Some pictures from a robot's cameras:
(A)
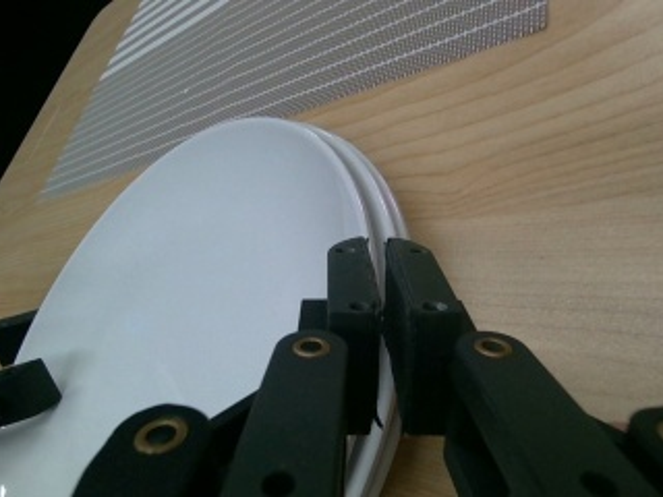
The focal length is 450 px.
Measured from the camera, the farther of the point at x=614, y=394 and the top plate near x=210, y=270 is the top plate near x=210, y=270.
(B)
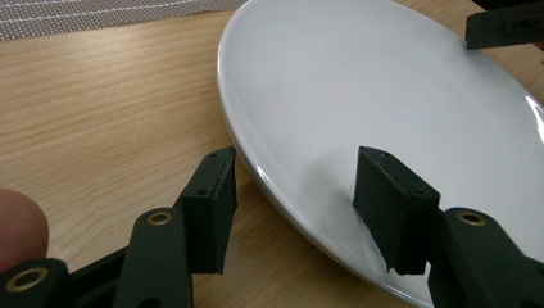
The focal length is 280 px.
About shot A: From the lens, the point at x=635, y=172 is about 0.120 meters away.
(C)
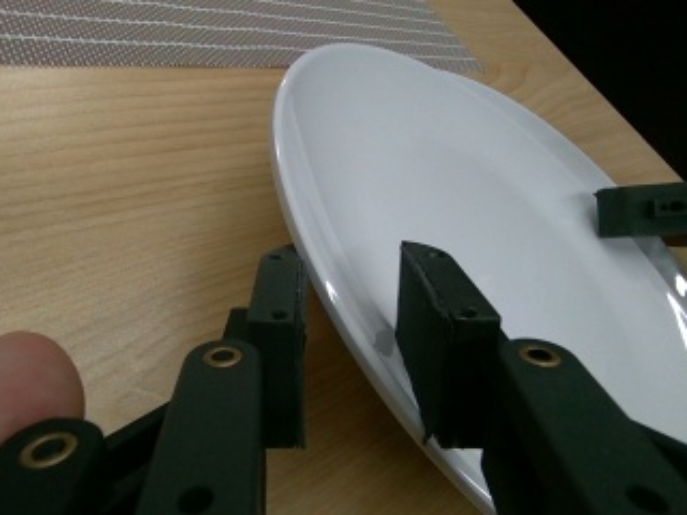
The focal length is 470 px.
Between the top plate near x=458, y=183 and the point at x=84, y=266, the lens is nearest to the point at x=84, y=266.
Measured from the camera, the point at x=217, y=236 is 0.148 meters away.
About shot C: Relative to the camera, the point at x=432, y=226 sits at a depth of 0.182 meters.
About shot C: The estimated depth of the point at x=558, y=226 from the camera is 0.219 meters.
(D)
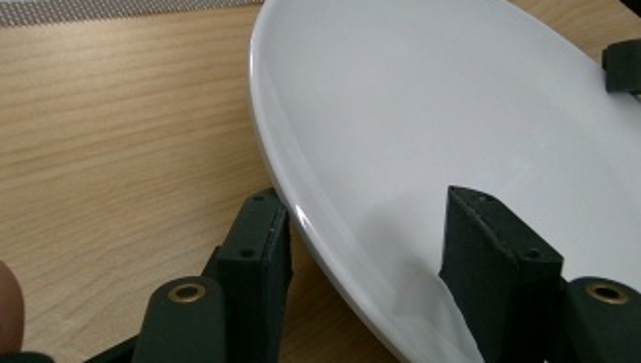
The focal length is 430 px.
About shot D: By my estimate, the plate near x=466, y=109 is 0.183 meters from the camera.
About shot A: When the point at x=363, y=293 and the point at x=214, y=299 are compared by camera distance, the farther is the point at x=214, y=299.
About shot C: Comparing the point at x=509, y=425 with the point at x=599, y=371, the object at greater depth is the point at x=599, y=371.
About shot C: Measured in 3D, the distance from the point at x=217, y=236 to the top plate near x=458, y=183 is 0.105 meters.
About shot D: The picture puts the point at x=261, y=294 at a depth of 0.069 meters.
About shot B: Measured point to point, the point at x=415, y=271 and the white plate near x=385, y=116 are 0.113 meters apart.
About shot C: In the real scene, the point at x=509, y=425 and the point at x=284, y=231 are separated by 0.112 meters, point to point.
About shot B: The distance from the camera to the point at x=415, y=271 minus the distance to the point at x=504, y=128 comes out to -0.103 meters.
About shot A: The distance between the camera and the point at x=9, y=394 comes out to 0.185 meters.
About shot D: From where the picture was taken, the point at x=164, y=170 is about 0.136 meters away.
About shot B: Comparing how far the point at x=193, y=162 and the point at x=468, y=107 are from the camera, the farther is the point at x=468, y=107.
